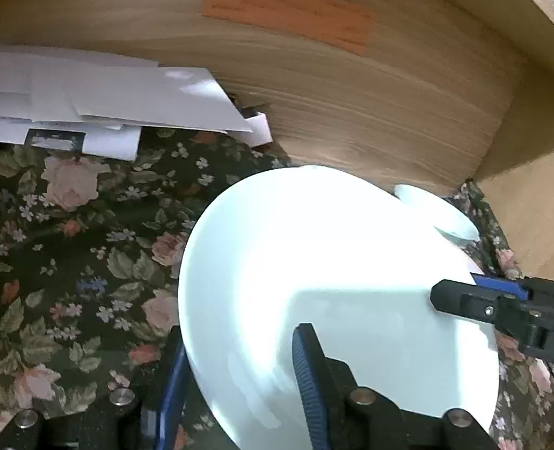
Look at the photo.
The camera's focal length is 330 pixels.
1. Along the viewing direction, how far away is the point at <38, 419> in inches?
Roughly 2.1 inches.
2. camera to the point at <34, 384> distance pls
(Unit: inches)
Close to 6.1 inches.
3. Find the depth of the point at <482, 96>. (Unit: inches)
It's 17.5 inches away.
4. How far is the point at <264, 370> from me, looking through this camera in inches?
Approximately 4.7 inches.
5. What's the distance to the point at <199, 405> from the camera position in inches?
The point at <199, 405> sits about 7.5 inches away.
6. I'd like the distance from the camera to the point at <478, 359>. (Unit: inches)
Depth: 6.1 inches.
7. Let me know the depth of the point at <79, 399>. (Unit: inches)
The depth is 6.4 inches.
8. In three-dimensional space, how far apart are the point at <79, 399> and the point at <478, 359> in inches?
My estimate is 9.9 inches.
